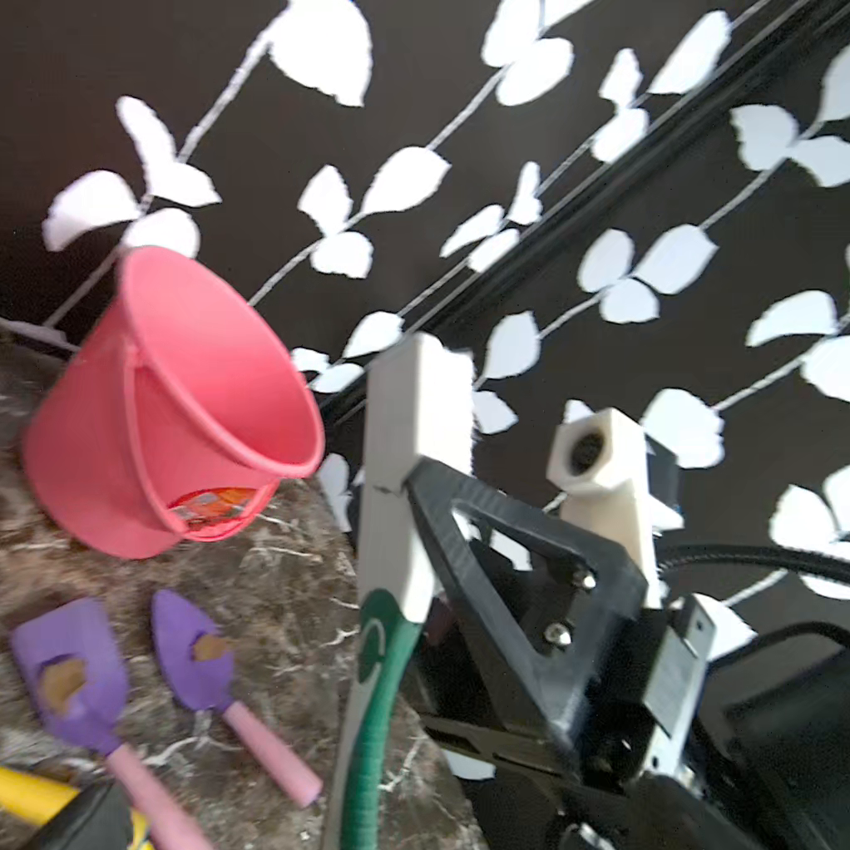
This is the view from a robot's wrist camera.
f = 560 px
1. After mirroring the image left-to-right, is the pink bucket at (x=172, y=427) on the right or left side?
right
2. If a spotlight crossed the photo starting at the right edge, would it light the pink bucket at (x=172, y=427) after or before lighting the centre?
after
